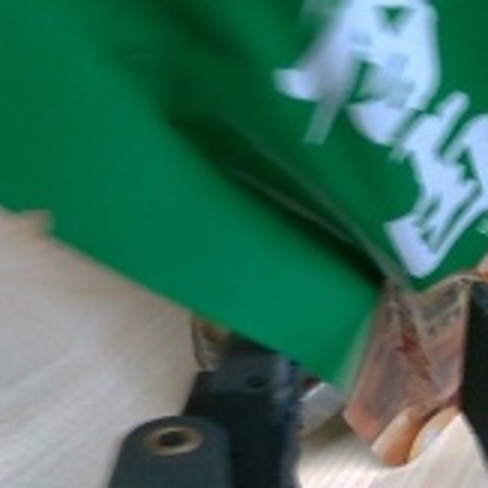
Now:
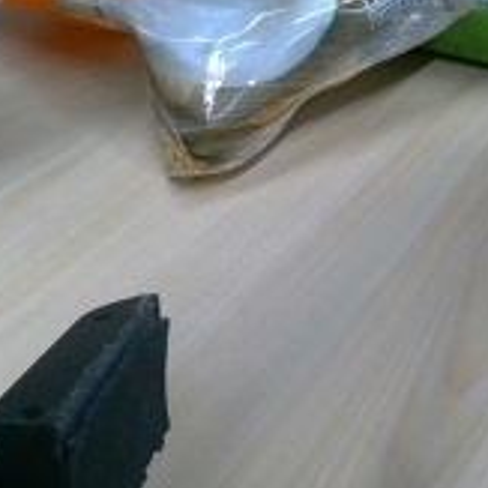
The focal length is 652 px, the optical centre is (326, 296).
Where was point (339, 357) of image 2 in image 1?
out of view
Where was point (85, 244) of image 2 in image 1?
out of view
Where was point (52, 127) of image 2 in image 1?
[35, 313]
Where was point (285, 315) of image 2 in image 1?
out of view
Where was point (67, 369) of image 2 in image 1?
on the gripper
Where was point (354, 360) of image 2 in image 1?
out of view
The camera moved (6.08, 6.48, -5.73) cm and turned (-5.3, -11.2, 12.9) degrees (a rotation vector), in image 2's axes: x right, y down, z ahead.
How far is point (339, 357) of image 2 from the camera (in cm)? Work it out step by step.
Same point in image 1: out of view, so can't triangulate
Depth by eye ~ 19.2 cm
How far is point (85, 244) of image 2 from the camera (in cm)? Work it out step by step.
Same point in image 1: out of view, so can't triangulate
Depth by eye ~ 20.8 cm
